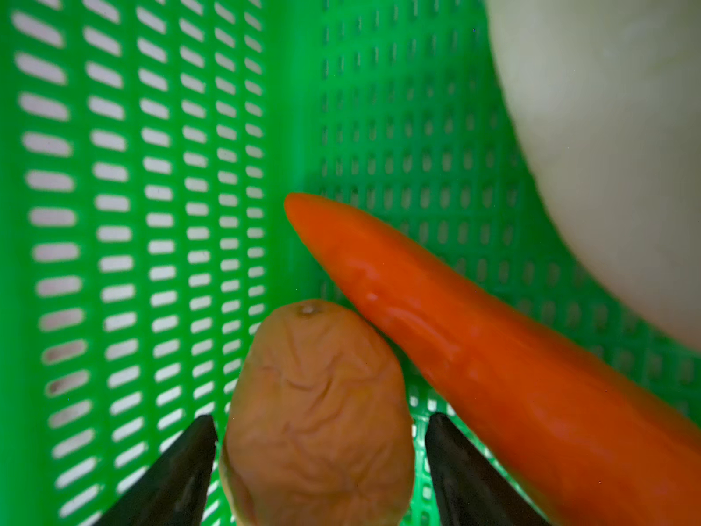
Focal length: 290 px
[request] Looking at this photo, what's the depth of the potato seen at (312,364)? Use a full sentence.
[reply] The range from the camera to the potato seen at (312,364) is 0.083 m.
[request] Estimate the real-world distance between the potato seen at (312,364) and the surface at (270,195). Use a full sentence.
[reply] The estimated distance from the surface at (270,195) to the potato seen at (312,364) is 0.065 m.
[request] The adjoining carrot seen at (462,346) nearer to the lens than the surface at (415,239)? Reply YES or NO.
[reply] YES.
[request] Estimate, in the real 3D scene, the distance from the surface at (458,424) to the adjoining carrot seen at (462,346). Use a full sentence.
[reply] Taking depth into account, the surface at (458,424) and the adjoining carrot seen at (462,346) are 0.047 m apart.
